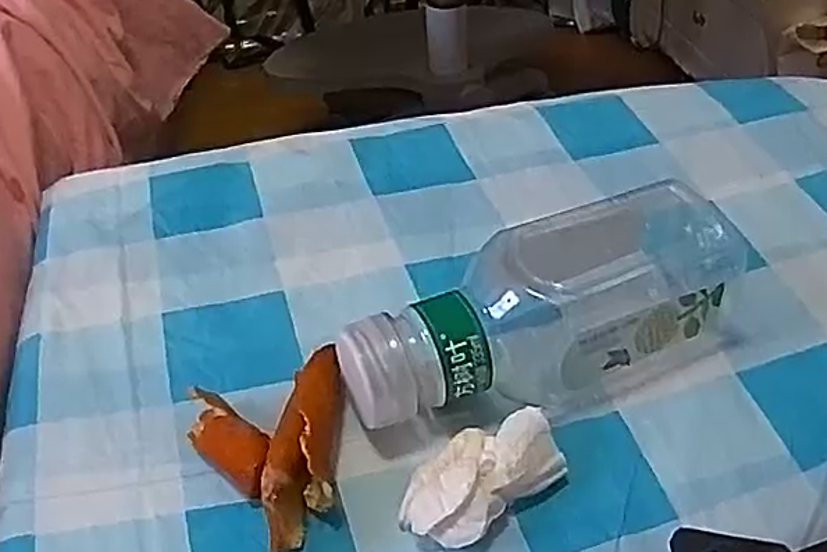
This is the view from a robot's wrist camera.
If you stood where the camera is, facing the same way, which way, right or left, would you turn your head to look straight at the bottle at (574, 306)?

right

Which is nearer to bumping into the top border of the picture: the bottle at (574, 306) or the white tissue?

the bottle

